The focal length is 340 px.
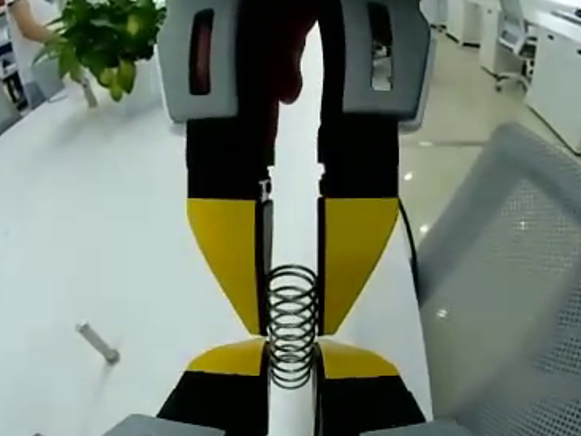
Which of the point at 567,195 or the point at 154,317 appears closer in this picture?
the point at 567,195

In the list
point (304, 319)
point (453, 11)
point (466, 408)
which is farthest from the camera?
point (453, 11)

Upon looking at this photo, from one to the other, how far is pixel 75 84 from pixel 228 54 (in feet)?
2.958

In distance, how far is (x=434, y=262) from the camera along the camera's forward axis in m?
0.298

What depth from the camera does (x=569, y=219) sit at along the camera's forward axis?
0.174 m

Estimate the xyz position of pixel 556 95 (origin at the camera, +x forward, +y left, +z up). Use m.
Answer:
(1.775, -1.977, 0.853)

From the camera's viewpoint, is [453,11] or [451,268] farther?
[453,11]

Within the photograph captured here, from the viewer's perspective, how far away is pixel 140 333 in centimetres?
28.3

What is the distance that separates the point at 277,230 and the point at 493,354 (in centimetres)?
25.4

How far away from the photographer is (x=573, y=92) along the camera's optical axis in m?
1.563

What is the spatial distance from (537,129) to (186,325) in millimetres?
2708

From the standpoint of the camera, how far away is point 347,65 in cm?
8.3

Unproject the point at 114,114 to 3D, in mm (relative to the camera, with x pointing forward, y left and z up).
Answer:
(730, 444, 249)

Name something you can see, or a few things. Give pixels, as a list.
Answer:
- spring [293,324]

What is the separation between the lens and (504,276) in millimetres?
228

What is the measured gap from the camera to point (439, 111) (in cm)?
228.0

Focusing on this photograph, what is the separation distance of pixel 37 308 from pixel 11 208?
0.302 m

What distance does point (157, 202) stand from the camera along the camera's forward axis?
0.435 metres
